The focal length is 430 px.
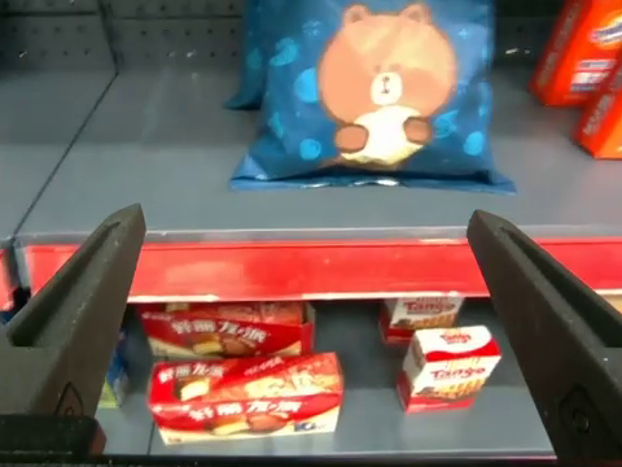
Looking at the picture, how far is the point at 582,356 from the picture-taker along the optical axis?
0.082 meters

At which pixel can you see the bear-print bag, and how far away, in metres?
(366, 90), 0.269 metres

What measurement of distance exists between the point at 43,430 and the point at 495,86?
507 millimetres

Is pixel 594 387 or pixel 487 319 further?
pixel 487 319

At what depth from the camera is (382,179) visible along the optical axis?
12.40 inches

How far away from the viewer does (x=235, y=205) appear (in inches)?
11.83

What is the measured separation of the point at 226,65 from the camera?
0.491 metres

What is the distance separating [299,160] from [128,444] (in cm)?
46.5

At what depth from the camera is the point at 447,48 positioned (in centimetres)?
26.5

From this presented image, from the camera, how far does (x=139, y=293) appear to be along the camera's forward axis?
0.276 metres

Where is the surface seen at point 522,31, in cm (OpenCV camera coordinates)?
(24.1, -23.1, 50.0)

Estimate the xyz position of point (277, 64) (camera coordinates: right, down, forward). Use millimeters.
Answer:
(-22, -111, 276)

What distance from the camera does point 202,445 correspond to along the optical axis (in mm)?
551

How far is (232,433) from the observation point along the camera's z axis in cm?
54.4

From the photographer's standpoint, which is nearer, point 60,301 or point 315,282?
point 60,301

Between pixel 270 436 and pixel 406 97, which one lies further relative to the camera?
pixel 270 436

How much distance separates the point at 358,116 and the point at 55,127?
0.940 ft

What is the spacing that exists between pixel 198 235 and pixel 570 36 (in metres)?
0.375
